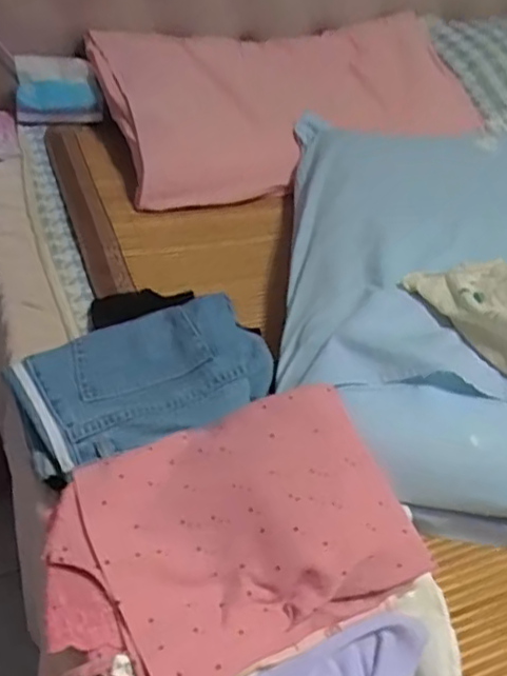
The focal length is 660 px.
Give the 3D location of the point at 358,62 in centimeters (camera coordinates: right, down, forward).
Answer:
(18.9, -49.6, 119.7)

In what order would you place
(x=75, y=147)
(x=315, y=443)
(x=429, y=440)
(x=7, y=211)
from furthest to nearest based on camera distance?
(x=75, y=147), (x=7, y=211), (x=429, y=440), (x=315, y=443)

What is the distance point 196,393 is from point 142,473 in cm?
11.9

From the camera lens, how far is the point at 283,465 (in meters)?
0.516

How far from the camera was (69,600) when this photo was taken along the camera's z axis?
18.32 inches

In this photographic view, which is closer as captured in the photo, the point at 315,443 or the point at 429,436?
the point at 315,443

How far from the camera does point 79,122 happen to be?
43.99 inches

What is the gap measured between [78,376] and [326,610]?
31.4 cm

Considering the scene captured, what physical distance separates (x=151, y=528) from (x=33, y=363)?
0.747ft

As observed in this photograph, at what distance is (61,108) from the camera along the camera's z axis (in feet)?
3.681

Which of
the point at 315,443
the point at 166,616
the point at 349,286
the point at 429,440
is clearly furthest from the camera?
the point at 349,286

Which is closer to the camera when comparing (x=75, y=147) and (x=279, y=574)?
(x=279, y=574)

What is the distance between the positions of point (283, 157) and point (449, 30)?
531 millimetres

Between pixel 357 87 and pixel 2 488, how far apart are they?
0.902m

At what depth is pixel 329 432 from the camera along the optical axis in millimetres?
531

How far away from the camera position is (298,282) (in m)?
0.776

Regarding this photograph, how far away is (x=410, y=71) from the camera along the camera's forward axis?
1.196 meters

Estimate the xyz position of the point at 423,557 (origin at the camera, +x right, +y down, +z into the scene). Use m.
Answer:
(0.128, 0.166, 0.501)

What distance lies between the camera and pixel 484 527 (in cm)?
60.2

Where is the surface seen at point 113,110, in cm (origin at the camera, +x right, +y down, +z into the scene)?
(-22.8, -37.1, 106.3)

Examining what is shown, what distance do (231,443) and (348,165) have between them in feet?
1.806

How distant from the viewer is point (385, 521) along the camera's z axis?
1.641 ft

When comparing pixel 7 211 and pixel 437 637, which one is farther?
pixel 7 211
